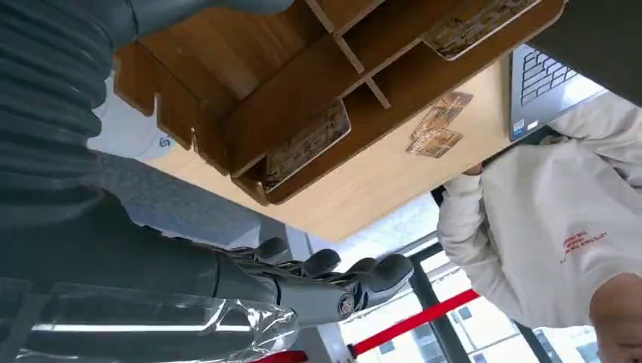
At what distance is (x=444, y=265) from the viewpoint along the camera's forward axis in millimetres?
4088

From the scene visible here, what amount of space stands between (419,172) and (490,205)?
0.451 metres

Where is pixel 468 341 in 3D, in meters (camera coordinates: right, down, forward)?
(1.575, 1.697, 3.491)

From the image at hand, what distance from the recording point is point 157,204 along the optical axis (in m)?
1.635

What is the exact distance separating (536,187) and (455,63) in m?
0.823

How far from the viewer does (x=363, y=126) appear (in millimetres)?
195

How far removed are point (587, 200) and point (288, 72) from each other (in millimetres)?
943

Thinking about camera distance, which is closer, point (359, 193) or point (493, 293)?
point (359, 193)

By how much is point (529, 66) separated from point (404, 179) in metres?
0.249

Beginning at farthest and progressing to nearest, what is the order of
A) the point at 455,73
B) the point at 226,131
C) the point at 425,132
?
1. the point at 425,132
2. the point at 226,131
3. the point at 455,73

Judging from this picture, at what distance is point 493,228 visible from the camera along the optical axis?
90.4 centimetres

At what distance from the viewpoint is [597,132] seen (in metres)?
0.814

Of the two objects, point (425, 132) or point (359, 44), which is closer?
point (359, 44)

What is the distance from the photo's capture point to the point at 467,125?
0.494 meters

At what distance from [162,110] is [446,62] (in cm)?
16.2

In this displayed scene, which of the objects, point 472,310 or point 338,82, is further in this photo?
point 472,310

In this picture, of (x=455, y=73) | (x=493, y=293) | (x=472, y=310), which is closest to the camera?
(x=455, y=73)

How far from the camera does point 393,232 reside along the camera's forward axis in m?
3.313

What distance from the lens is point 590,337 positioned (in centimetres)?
302.2

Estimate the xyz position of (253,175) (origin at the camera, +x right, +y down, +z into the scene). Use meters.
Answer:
(-0.047, -0.006, 0.226)

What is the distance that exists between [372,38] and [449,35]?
1.84 inches

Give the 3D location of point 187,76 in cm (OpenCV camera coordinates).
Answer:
(-8.9, -7.1, 21.5)

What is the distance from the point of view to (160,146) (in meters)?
0.288
